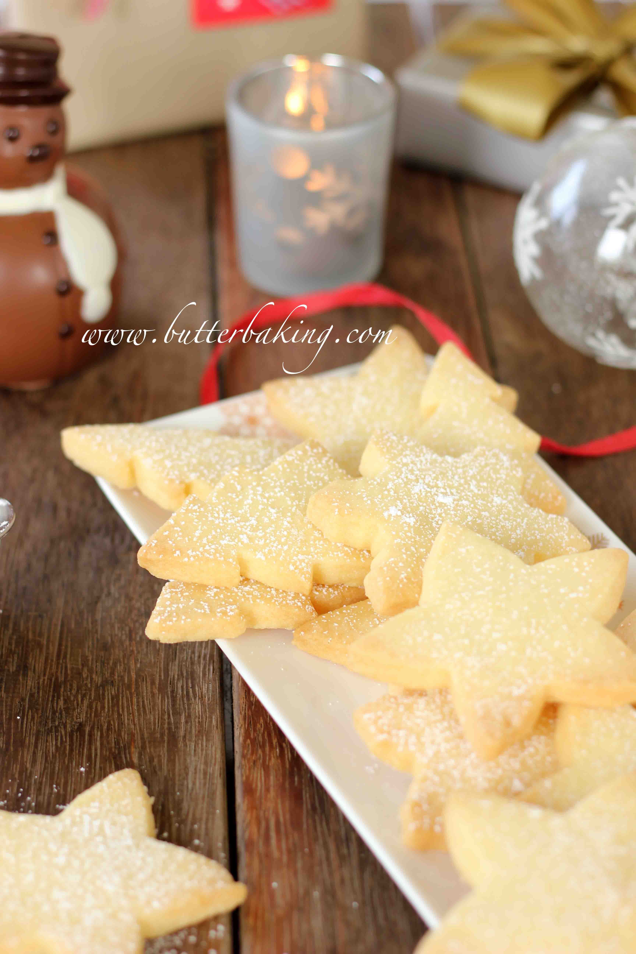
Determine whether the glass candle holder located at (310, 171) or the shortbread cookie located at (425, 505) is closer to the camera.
the shortbread cookie
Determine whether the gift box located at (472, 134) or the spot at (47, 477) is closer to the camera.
the spot at (47, 477)
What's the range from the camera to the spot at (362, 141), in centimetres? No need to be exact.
49 cm
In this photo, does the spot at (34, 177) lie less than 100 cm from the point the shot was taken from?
yes
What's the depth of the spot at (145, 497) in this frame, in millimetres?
418 mm
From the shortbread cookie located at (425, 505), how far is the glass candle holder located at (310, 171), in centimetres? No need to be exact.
16 cm
